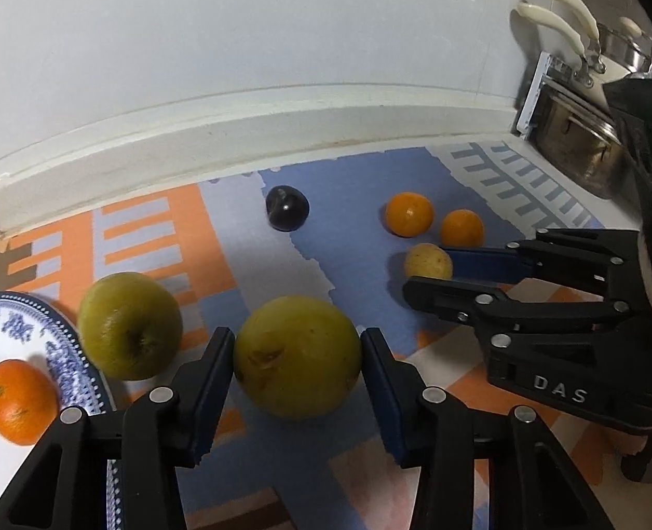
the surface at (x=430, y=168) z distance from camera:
0.30 meters
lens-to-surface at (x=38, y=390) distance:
0.09 meters
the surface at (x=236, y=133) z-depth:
0.24 meters
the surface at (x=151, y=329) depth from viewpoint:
0.11 meters
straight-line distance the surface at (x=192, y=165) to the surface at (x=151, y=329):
0.17 meters
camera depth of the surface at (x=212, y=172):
0.24 meters
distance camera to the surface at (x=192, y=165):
0.24 meters
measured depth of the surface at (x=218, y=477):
0.11 meters
